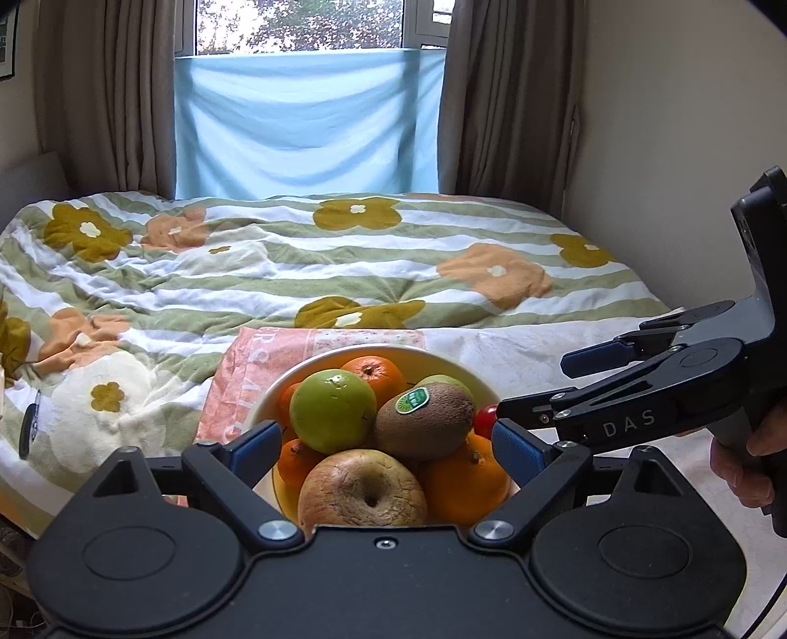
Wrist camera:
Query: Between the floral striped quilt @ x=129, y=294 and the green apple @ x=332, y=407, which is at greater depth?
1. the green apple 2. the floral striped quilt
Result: 2
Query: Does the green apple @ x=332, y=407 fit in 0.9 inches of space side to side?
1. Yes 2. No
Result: 2
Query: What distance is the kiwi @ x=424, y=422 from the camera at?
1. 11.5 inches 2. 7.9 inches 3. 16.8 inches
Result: 2
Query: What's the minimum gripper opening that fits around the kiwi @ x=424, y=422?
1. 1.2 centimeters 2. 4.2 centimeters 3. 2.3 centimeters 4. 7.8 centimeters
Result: 2
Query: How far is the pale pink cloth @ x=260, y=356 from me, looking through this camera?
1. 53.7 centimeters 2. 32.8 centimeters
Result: 2
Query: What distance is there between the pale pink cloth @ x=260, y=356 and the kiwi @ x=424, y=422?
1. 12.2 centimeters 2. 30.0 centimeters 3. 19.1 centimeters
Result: 3
